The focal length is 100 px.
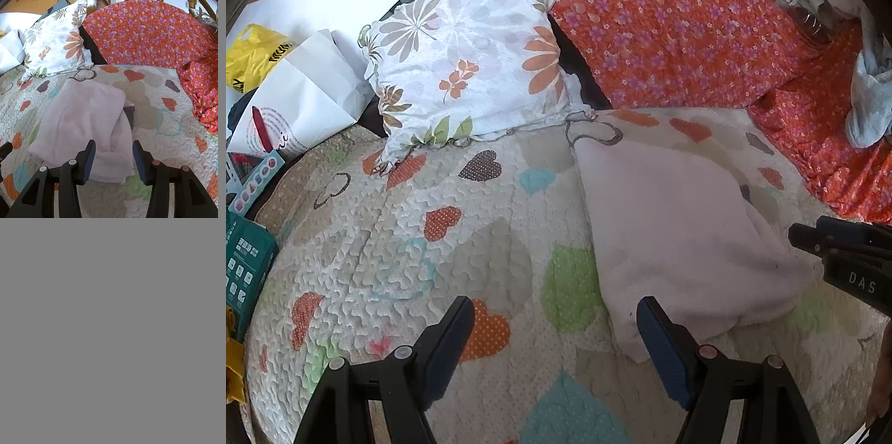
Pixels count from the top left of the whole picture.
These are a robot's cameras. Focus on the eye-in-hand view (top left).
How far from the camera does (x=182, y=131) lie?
0.747ft

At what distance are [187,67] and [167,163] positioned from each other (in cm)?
49.2

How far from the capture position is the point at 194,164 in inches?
6.22

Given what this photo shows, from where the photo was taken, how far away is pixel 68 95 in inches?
9.89

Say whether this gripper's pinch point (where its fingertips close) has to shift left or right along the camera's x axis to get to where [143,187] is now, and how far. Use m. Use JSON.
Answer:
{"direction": "right", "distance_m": 0.057}

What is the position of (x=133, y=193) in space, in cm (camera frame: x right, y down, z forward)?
(4.3, 15.3, 13.7)

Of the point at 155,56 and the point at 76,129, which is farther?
the point at 155,56

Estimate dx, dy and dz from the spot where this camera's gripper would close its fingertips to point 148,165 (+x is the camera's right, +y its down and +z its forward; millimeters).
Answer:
(25, 0, -57)

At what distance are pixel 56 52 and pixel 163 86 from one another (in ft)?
1.58

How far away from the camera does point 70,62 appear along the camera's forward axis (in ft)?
1.36

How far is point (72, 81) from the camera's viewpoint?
315 millimetres

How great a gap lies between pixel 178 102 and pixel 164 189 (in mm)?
338

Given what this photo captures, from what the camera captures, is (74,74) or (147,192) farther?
(74,74)

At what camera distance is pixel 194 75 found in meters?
0.33

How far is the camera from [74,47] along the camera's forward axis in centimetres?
37.9

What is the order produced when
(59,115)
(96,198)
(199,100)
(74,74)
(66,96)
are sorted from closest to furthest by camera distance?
(96,198) < (59,115) < (66,96) < (199,100) < (74,74)

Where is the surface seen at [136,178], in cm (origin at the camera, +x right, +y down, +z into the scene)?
(5.1, 13.2, 15.9)

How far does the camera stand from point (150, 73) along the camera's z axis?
408mm

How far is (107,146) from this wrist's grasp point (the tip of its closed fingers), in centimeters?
4.3

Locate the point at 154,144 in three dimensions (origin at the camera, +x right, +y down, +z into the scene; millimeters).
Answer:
(104, 81, 212)

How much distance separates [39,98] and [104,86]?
0.26 meters

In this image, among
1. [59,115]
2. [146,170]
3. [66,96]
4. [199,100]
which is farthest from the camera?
[199,100]

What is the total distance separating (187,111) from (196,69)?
25.8 centimetres

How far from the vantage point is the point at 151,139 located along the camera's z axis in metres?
0.22

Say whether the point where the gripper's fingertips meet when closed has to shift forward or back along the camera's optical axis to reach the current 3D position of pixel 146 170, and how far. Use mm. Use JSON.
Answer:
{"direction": "back", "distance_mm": 62}

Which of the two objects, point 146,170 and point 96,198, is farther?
point 96,198

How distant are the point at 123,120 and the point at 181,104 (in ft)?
0.78
